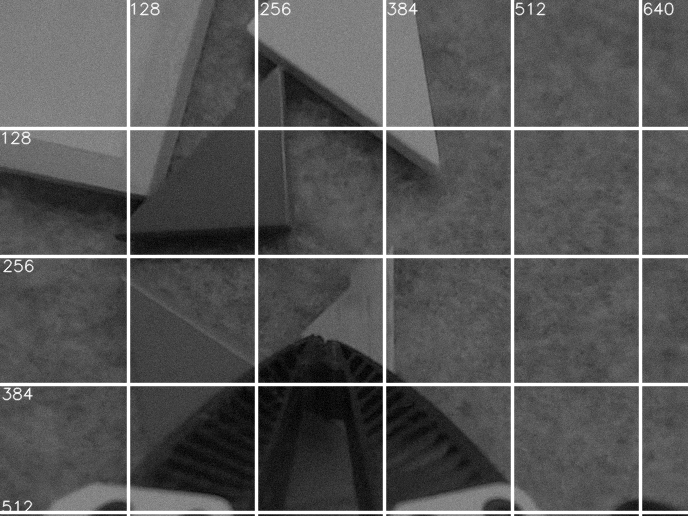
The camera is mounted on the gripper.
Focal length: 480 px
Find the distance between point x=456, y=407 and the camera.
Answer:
13.4 cm
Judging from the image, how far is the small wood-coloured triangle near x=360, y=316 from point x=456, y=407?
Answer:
3.8 cm
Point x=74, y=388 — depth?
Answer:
13.0 cm
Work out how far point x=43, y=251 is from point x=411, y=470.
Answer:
11.6 cm
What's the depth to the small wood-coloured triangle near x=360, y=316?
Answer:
12.7 cm
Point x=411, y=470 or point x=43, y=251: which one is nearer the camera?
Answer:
point x=411, y=470
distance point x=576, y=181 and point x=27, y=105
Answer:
15.9 cm
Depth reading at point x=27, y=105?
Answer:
13.8 cm
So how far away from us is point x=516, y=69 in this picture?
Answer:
14.6 cm
